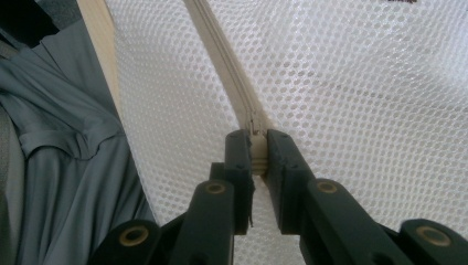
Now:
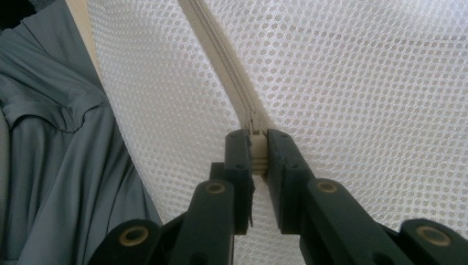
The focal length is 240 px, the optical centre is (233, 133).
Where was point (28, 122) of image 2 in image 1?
[43, 152]
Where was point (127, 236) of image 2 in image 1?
on the gripper
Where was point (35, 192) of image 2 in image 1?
[48, 227]
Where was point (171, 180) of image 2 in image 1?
hidden
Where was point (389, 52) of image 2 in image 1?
[425, 117]
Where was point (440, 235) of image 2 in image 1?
on the gripper
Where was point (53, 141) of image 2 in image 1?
[67, 171]
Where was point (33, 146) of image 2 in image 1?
[48, 177]
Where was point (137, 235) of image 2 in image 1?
on the gripper
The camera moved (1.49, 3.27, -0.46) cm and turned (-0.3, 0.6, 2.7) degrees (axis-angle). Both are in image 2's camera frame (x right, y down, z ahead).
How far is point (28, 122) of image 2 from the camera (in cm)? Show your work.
Match in image 1: (43, 152)
Lens distortion: small
Without the rotation = (43, 152) rotated by (0.3, -0.6, -2.7) degrees = (40, 160)
Disparity in y = 160 − 122 = 38 px
Pixels from centre = 160 − 133 = 27 px
Depth = (focal length × move down − pixels from centre × move ahead) ÷ disparity = (240 × 3.27 − 27 × (-0.46)) ÷ 38 = (784.8 − (-12.42)) ÷ 38 = 797.22 ÷ 38 = 21.0 cm
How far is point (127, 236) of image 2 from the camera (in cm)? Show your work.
Match in image 1: it moves with the camera, so can't triangulate
Depth ≈ 5.6 cm
